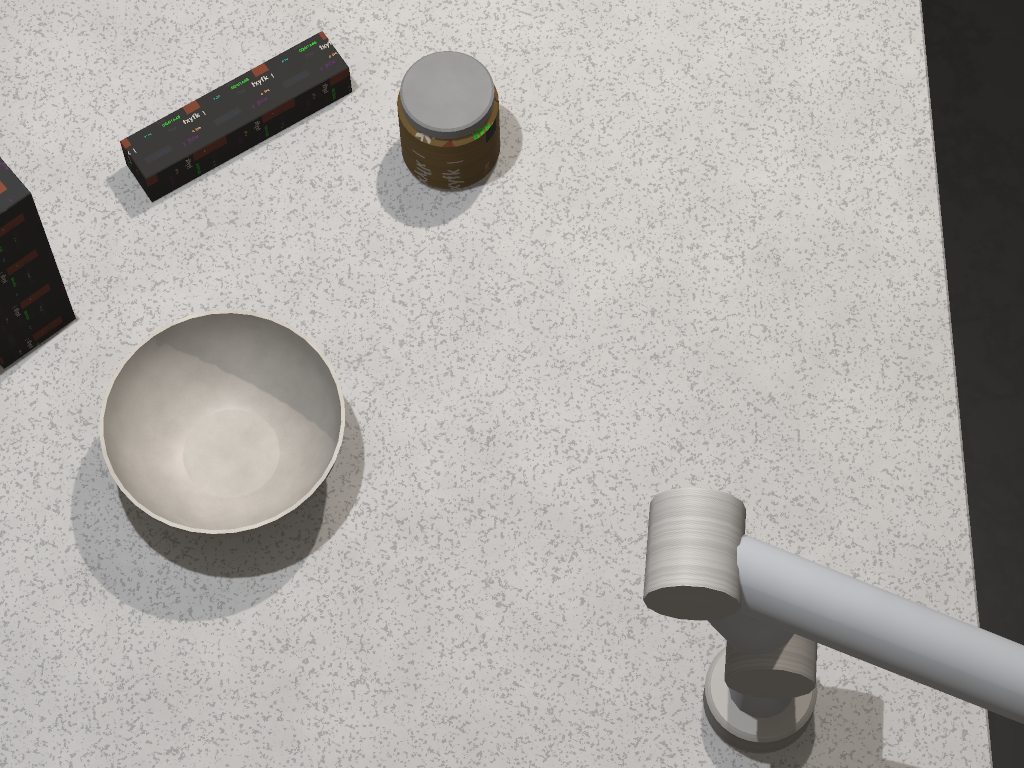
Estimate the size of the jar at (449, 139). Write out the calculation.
Physical span ≈ 11.4 cm
Edges: (445, 51), (452, 188)
Apparent span = √((452 - 445)² + (188 - 51)²) = 137 px
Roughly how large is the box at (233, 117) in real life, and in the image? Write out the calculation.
Physical span ≈ 19.7 cm
Edges: (132, 173), (341, 58)
Apparent span = √((341 - 132)² + (173 - 58)²) = 239 px
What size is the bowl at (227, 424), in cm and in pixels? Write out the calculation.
Physical span ≈ 18.6 cm
Edges: (100, 424), (344, 424)
Apparent span = 344 - 100 = 244 px
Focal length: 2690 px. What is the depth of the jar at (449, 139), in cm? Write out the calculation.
Depth = focal length · physical span / apparent span = 2690 · 11.4 / 137 = 223.8 cm
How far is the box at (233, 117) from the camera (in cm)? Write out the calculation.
Depth = focal length · physical span / apparent span = 2690 · 19.7 / 239 = 221.7 cm
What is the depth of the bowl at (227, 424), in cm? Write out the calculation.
Depth = focal length · physical span / apparent span = 2690 · 18.6 / 244 = 205.1 cm
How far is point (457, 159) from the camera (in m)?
2.163
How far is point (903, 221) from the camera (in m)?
2.195
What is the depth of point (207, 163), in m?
2.211
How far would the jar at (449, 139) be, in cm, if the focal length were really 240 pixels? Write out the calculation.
Depth = focal length · physical span / apparent span = 240 · 11.4 / 137 = 20.0 cm
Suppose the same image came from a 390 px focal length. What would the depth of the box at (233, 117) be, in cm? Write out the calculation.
Depth = focal length · physical span / apparent span = 390 · 19.7 / 239 = 32.1 cm
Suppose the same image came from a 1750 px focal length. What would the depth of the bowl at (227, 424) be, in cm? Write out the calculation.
Depth = focal length · physical span / apparent span = 1750 · 18.6 / 244 = 133.4 cm
